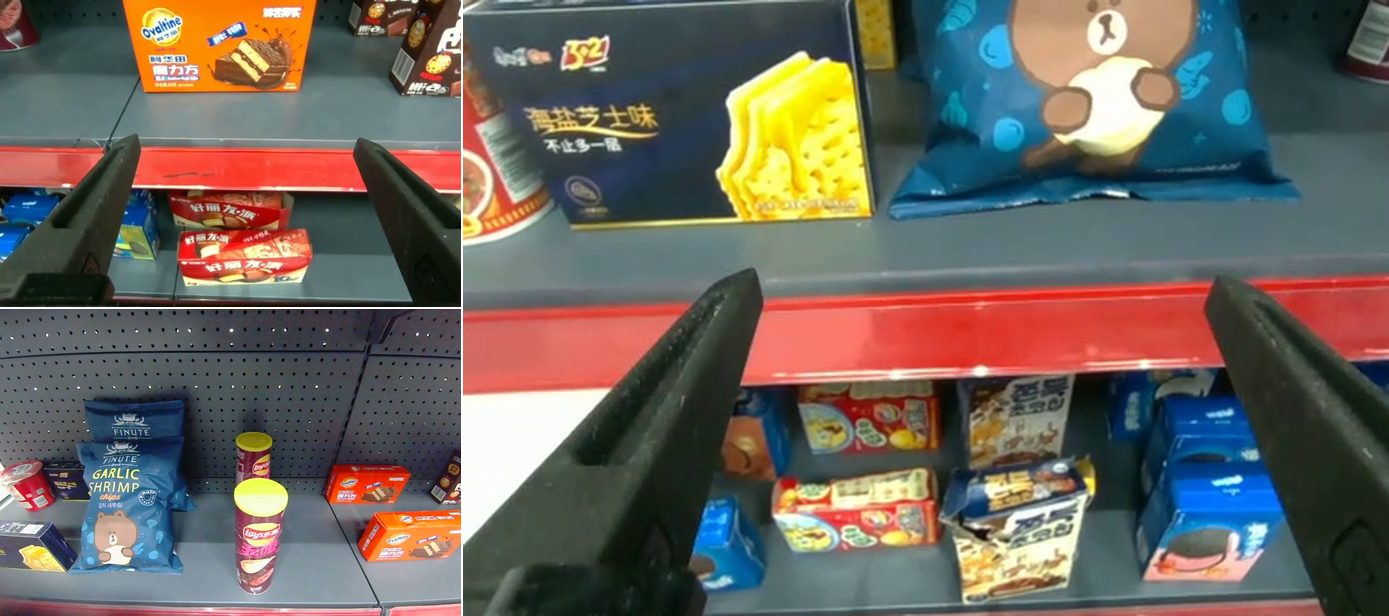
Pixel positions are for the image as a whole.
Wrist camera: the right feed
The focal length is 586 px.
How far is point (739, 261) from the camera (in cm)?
28.0
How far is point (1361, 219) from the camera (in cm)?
29.2
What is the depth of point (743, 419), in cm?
60.4
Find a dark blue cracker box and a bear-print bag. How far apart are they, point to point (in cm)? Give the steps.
Dark blue cracker box: pixel (665, 106), depth ≈ 26.1 cm
Bear-print bag: pixel (1089, 91), depth ≈ 26.6 cm
Gap in the image plane ≈ 19.2 cm
Depth gap = 26.6 − 26.1 = 0.5 cm
Total distance = √(gap in the image plane² + depth gap²) = √(19.2² + 0.5²) = 19.2 cm
